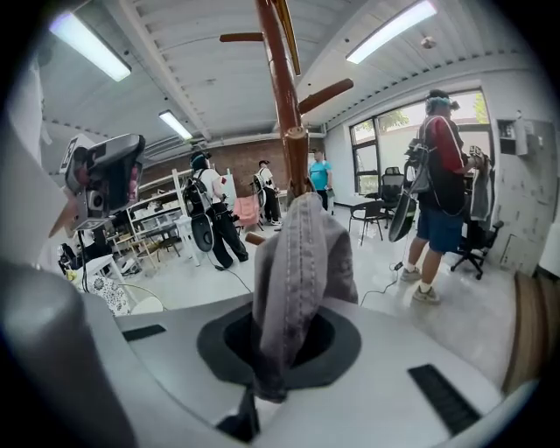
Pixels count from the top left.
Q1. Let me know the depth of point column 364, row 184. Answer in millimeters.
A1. Roughly 3604 millimeters from the viewpoint.

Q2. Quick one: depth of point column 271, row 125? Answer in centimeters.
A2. Maybe 347.6 centimeters.

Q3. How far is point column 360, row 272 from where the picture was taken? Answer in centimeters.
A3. Approximately 133.0 centimeters.

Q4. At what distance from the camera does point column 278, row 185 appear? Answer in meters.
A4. 4.396 meters.

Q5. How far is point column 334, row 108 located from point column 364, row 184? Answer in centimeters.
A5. approx 235.0 centimeters

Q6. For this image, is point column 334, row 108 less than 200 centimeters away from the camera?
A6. No.

